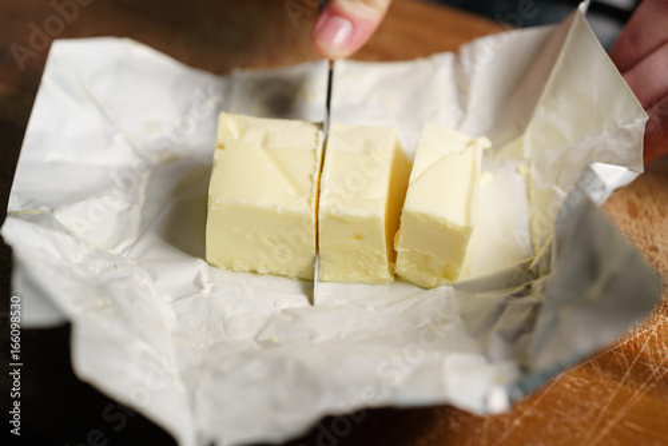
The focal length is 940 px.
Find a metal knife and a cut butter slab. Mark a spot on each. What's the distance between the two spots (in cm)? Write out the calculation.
Metal knife: at (319, 172), depth ≈ 36.2 cm
Cut butter slab: at (438, 207), depth ≈ 34.3 cm
Offset in the image plane ≈ 4.6 cm
Depth offset = 36.2 - 34.3 = 1.9 cm
Total distance = √(offset in the image plane² + depth offset²) = √(4.6² + 1.9²) = 5.0 cm
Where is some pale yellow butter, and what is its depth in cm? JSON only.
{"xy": [263, 195], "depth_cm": 35.1}
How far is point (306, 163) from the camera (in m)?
0.358
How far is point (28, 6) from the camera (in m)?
0.457
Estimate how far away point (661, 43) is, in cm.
38.3
